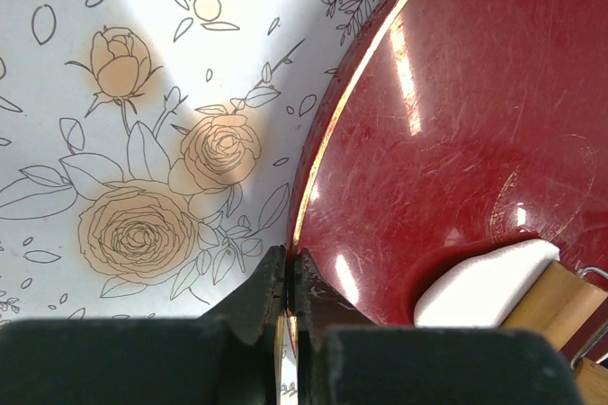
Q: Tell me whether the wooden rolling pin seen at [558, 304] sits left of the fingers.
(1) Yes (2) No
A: (2)
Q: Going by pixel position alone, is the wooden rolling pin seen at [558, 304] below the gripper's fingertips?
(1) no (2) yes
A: (2)
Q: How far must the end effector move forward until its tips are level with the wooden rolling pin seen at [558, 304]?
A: 0.012m
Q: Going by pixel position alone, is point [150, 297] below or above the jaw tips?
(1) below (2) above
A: (1)
